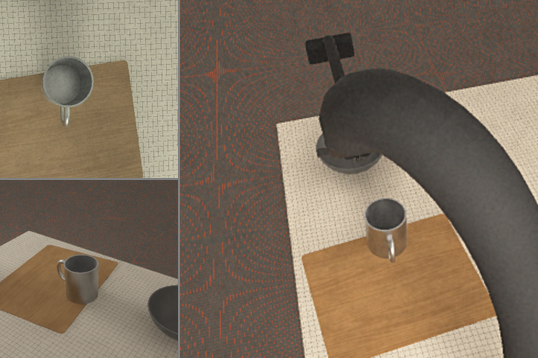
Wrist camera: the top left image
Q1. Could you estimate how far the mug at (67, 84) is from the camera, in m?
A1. approximately 0.459 m

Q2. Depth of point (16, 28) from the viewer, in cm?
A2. approximately 44.5 cm

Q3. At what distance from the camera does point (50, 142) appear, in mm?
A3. approximately 452 mm

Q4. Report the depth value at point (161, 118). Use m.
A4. approximately 0.510 m

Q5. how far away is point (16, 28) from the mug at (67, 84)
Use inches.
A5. approximately 5.6 in

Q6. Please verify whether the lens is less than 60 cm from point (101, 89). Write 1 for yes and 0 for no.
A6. 1

